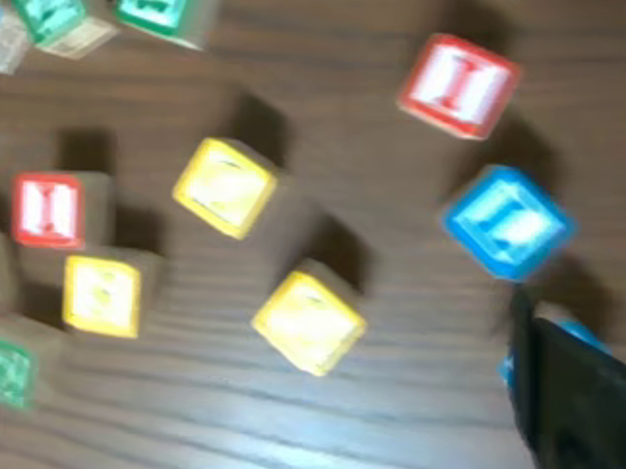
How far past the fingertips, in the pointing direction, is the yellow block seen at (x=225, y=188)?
About 5.9 inches.
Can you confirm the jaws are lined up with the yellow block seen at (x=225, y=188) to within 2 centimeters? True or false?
False.
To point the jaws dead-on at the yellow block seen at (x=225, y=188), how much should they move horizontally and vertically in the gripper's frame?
Left: 0.2 inches, down: 1.7 inches.
